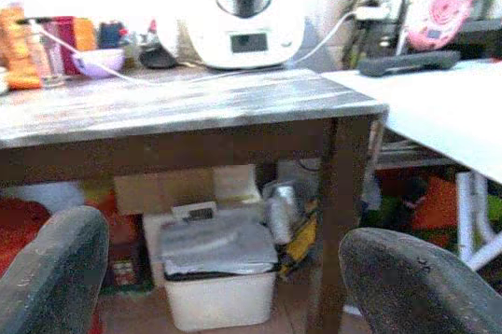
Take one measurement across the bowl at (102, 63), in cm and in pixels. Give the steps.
Real size ≈ 12.3 cm
Endpoints: (75, 65), (123, 62)
Size in pixels = √((123 − 75)² + (65 − 62)²) = 48 px
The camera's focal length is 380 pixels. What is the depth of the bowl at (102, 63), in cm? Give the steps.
Depth = focal length × real size / size in pixels = 380 × 12.3 / 48 = 97.4 cm
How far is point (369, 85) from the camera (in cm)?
74.5
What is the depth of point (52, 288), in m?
0.07
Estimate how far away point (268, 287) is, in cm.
106.3
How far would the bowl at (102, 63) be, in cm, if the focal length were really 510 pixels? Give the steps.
Depth = focal length × real size / size in pixels = 510 × 12.3 / 48 = 130.7 cm
